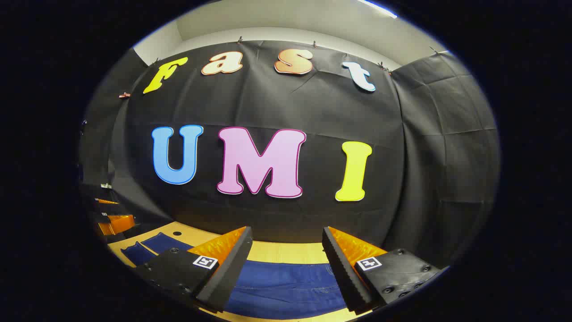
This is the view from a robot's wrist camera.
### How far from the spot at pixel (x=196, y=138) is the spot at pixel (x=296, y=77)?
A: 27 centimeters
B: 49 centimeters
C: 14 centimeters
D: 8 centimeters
B

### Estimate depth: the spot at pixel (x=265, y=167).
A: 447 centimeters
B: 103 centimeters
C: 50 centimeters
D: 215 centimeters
C

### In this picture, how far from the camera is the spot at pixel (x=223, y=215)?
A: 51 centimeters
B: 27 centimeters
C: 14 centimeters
A

